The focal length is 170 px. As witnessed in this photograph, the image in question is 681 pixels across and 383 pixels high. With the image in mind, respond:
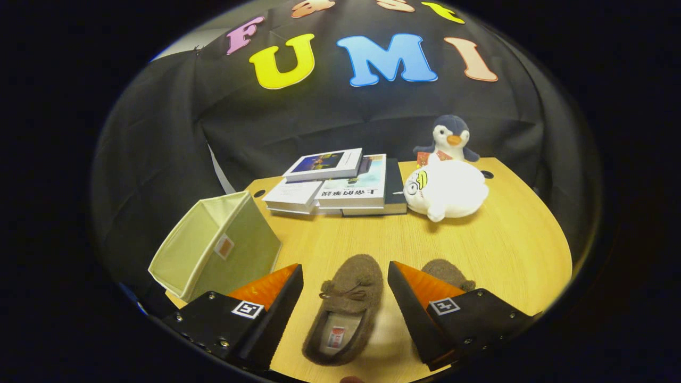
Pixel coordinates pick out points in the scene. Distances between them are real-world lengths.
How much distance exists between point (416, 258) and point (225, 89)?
1.099 metres

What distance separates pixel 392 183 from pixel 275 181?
550mm

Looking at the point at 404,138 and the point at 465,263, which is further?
the point at 404,138

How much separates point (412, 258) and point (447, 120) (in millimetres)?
373

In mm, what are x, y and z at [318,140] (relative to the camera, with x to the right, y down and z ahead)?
(-116, -288, 709)

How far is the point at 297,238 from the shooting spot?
39.8cm

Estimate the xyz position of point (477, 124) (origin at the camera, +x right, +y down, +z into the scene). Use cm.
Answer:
(52.8, -34.0, 48.3)

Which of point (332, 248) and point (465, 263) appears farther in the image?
point (332, 248)

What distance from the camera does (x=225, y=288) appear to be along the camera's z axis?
7.46 inches

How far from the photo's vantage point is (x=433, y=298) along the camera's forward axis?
7.8 centimetres

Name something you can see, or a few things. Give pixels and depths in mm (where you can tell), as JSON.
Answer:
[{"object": "wooden table", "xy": [511, 239]}, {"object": "white plush toy", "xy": [446, 189], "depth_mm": 299}, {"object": "black cloth wall", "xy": [159, 138]}, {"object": "storage box", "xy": [215, 247], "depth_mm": 197}, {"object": "penguin plush", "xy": [448, 137], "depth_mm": 347}]

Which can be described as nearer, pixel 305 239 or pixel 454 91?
pixel 305 239

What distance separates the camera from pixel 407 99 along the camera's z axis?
52.7 cm

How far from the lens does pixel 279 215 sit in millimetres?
490

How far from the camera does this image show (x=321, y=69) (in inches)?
19.63

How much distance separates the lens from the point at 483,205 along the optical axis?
333 mm

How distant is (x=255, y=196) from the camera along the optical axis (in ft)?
2.200

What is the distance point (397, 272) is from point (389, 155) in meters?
0.651
